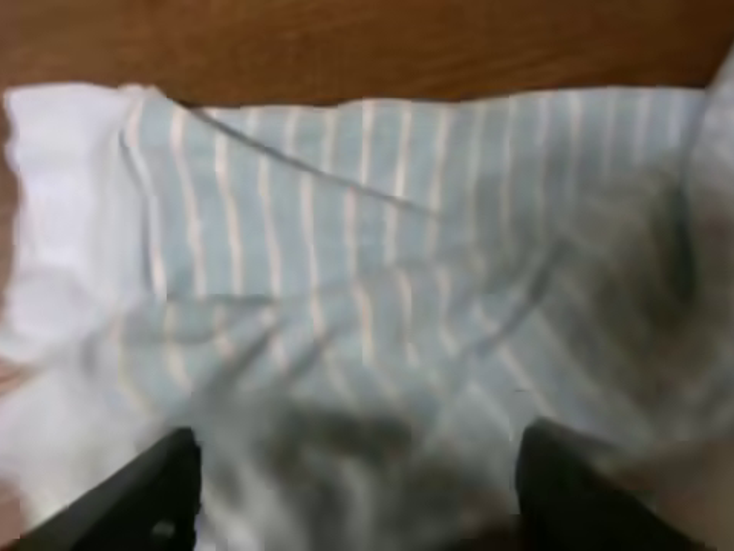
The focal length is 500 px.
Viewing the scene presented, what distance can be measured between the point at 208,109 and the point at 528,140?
8.7 cm

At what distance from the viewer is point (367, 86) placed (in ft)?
0.444

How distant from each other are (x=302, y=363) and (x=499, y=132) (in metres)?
0.082

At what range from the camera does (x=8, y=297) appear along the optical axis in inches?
4.81

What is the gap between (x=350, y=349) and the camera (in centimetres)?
12.8

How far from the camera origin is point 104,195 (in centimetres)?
12.6

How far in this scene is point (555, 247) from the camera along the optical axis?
13.5 cm

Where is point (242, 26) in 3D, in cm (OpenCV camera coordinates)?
(-3.4, -6.7, 13.4)

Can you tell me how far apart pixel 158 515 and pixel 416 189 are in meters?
0.095

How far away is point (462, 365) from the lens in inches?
5.10

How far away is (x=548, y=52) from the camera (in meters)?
0.141

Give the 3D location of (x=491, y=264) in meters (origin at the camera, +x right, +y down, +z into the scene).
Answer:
(0.033, -0.003, 0.133)

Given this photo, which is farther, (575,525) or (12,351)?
(12,351)

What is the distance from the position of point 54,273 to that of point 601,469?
0.491ft

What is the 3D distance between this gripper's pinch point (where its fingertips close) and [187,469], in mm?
31

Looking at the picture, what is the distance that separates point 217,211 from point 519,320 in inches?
3.31

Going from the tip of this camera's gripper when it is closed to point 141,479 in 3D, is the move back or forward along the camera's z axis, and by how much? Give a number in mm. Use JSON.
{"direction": "back", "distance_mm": 24}

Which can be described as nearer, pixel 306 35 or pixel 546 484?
pixel 546 484

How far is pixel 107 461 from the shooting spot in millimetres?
121

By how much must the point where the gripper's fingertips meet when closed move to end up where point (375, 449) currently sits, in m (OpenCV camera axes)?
(0.004, 0.009, 0.029)

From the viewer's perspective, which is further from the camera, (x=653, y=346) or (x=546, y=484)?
(x=653, y=346)

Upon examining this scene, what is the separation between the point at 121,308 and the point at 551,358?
112 millimetres

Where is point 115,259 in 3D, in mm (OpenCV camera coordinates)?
(-64, -4, 125)

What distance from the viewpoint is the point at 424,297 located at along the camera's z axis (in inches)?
5.15

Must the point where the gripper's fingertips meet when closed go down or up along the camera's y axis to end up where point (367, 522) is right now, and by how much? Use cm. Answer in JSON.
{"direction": "down", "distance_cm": 2.6}
